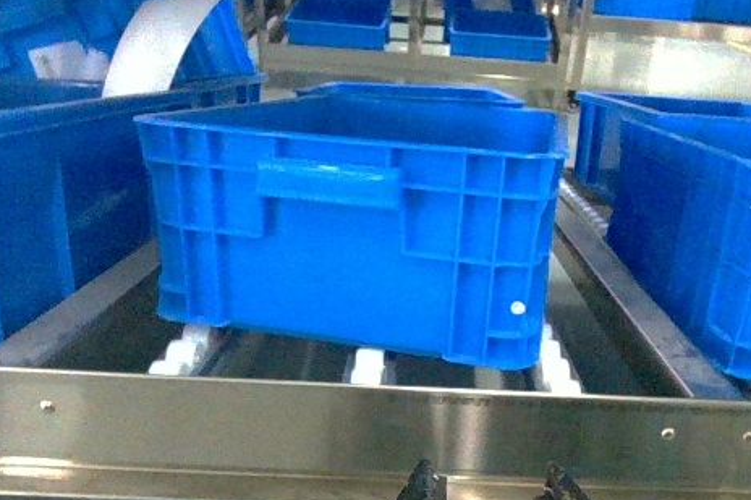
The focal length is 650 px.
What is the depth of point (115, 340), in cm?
50.0
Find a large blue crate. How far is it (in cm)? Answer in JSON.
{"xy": [347, 219], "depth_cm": 46.0}
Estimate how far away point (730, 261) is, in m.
0.494
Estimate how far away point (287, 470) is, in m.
0.436
